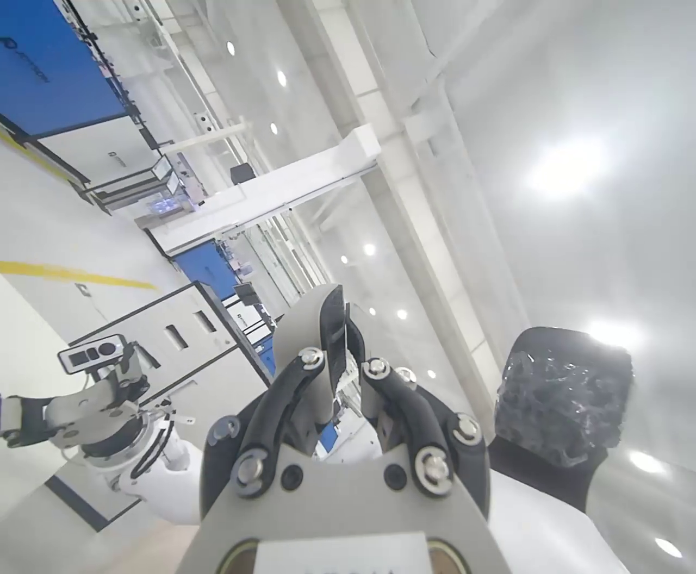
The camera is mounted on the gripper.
Estimate the distance between the camera and the spot at pixel (443,22). Answer in meters. Round it.
2.5 m
Compute the depth of the spot at pixel (332,144) in camera coordinates. Answer in meters. Round it.
3.5 m
How far into the scene is the spot at pixel (105,198), counting from the camera? Answer in meters. Round it.
2.2 m
Can you tell how far the spot at pixel (445,158) is from the camera? Answer in meters. Round it.
3.2 m
